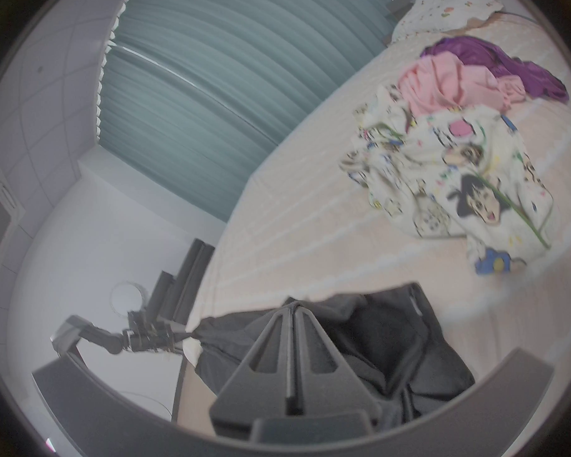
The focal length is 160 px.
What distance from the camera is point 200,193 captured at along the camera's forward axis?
2.160 metres

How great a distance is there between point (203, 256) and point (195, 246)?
18.1 centimetres

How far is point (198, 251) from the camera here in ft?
7.218

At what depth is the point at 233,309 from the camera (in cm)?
41.2

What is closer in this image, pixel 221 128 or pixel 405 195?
pixel 405 195

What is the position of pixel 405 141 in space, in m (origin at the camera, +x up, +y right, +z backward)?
(0.105, 0.145, -0.154)

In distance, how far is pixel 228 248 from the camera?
2.508ft

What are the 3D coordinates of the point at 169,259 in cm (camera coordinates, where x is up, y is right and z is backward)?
(-45.6, -169.8, -206.4)

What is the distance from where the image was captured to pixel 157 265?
1912 millimetres

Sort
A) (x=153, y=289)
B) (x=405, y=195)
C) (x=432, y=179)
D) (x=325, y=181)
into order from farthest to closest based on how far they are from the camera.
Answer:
(x=153, y=289)
(x=325, y=181)
(x=405, y=195)
(x=432, y=179)

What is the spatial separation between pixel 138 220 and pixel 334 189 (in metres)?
2.843

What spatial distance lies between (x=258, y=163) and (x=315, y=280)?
1.724m

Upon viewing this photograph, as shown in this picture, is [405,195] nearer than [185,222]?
Yes

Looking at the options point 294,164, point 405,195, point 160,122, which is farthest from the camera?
point 160,122

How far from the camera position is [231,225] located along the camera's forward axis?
3.335 feet

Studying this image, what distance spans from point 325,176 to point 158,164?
2.443m

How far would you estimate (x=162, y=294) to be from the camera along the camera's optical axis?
166.6cm

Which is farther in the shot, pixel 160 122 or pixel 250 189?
pixel 160 122

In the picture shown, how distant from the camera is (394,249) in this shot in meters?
0.167

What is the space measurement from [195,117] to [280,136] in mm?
920

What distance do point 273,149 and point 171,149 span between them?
1299mm

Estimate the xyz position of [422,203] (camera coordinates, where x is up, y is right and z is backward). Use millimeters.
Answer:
(27, 147, -140)

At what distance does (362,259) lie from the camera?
197mm
